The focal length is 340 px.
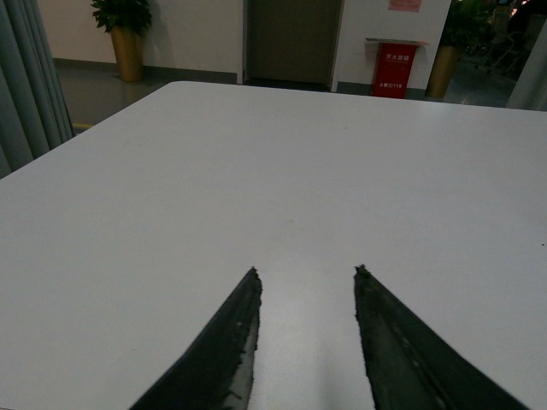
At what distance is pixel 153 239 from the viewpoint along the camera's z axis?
0.261m

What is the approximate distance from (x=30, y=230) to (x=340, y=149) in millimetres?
341

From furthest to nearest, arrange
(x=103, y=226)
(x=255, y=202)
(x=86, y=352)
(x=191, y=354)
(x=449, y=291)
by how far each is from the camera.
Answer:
(x=255, y=202), (x=103, y=226), (x=449, y=291), (x=86, y=352), (x=191, y=354)

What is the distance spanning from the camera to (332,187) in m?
0.348

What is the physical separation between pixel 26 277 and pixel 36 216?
0.258 ft

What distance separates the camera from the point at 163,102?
585mm

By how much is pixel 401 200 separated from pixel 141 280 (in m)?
0.247

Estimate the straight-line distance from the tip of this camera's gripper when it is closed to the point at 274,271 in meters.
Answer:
0.137

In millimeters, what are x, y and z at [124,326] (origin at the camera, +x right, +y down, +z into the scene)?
(-85, 66, 192)

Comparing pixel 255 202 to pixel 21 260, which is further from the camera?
pixel 255 202

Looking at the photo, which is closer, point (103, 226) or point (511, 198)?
point (103, 226)

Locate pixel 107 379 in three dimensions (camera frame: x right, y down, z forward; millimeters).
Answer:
(-82, 83, 166)

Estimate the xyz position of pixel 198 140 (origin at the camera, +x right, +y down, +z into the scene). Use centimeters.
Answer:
(-9.7, -9.0, 44.1)

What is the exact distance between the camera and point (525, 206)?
13.29 inches

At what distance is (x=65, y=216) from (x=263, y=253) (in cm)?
17.1

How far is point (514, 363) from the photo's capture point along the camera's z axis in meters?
0.186

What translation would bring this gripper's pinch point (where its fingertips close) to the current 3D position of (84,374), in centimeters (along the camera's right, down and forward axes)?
(-10.3, 6.0, 6.6)

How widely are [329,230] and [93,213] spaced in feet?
0.657

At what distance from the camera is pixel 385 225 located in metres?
0.294

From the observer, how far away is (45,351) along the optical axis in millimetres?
177

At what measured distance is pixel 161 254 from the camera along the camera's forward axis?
0.246 m

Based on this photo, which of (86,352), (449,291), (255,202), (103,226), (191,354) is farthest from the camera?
(255,202)

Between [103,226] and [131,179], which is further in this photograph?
[131,179]

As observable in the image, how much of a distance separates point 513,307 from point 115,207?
1.025 ft

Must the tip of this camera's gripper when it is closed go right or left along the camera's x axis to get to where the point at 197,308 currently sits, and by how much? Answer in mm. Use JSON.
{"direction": "left", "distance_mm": 55}

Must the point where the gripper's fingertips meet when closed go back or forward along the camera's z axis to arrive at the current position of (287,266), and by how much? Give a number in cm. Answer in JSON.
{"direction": "forward", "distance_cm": 14.0}

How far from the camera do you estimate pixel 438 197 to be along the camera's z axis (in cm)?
34.4
